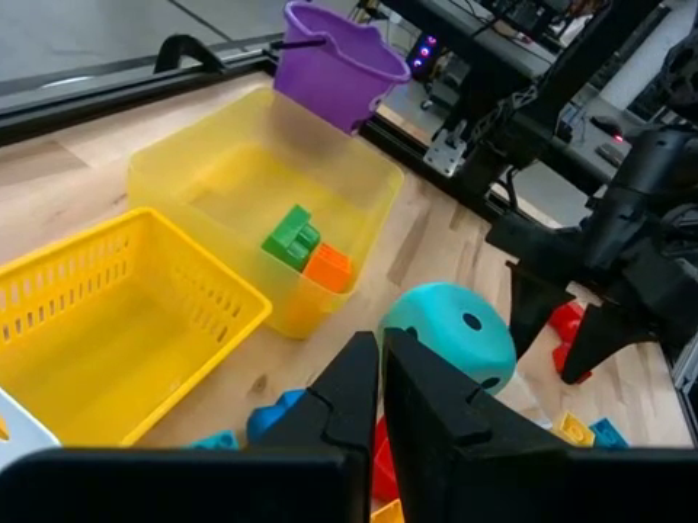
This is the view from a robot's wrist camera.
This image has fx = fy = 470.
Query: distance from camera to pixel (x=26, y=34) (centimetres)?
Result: 217.0 centimetres
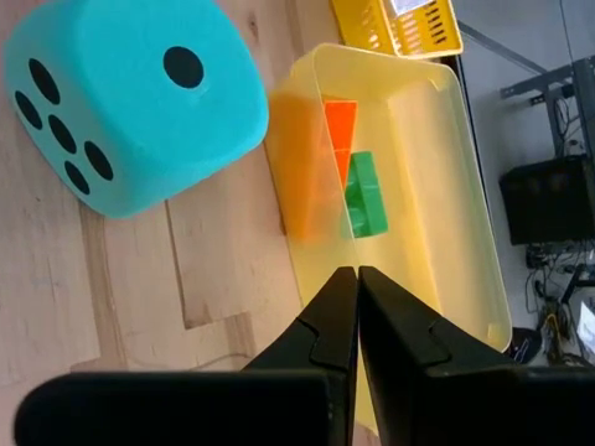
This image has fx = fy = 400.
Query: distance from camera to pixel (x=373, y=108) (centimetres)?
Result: 37.1 centimetres
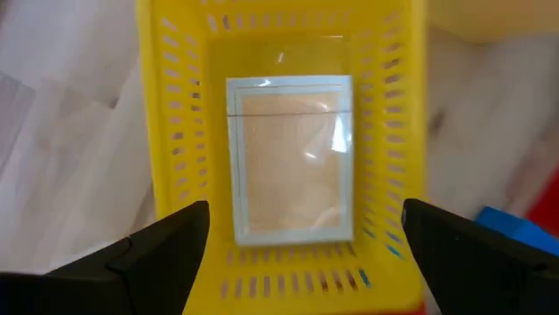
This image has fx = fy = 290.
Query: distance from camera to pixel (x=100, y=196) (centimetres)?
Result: 17.3 centimetres
